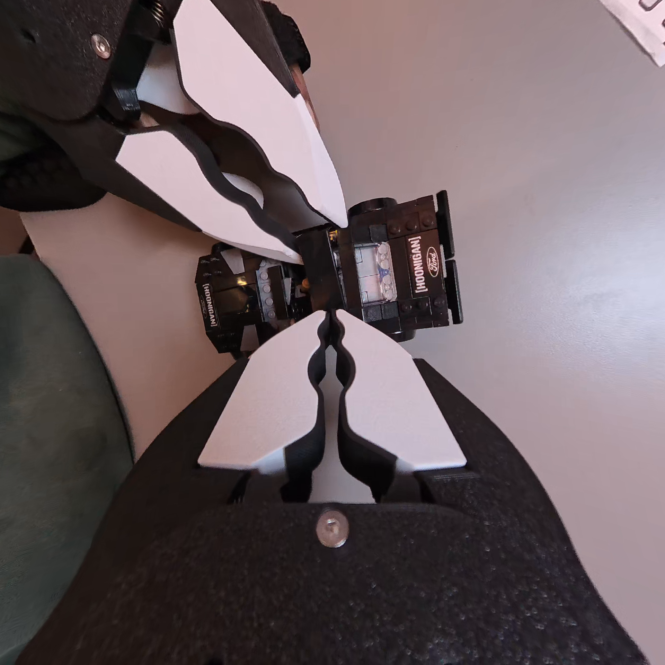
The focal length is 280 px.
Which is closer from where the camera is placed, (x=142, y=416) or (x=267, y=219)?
(x=267, y=219)

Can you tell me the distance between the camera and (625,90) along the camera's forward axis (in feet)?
0.414

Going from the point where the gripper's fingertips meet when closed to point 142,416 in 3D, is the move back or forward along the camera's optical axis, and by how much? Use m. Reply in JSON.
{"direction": "forward", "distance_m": 0.122}

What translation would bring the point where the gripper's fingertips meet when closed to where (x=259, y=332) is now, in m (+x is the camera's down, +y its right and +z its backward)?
(0.008, -0.046, -0.033)

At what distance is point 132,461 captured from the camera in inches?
10.39

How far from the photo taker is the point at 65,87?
9.9 cm

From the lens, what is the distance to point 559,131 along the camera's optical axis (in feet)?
0.446

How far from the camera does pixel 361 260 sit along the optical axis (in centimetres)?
14.6

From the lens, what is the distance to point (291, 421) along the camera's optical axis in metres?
0.074

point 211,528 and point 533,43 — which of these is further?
point 533,43

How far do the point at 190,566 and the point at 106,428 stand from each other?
0.901 feet

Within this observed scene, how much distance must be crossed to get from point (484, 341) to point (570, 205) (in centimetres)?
7.8

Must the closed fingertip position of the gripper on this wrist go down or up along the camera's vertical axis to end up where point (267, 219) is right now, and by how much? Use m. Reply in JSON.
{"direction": "up", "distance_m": 0.049}

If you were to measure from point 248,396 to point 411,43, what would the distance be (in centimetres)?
20.0

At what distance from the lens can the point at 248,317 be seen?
0.579 ft

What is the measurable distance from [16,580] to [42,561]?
13 millimetres

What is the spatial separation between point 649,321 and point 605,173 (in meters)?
0.075

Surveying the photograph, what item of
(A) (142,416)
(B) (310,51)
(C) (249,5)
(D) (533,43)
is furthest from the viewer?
(A) (142,416)

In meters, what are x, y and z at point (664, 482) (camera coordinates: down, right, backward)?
(0.076, 0.169, -0.142)

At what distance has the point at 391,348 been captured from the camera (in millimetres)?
101

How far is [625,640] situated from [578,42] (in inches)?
8.34

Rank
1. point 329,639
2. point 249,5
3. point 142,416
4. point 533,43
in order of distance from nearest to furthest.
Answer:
point 329,639 < point 249,5 < point 533,43 < point 142,416

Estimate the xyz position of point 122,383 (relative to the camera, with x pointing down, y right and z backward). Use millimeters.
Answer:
(49, -204, -270)

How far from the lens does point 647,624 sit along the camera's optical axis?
6.06 inches

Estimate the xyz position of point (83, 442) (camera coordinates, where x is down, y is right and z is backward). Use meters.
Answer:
(0.092, -0.207, -0.232)

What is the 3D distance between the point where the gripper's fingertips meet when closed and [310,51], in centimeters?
16.3
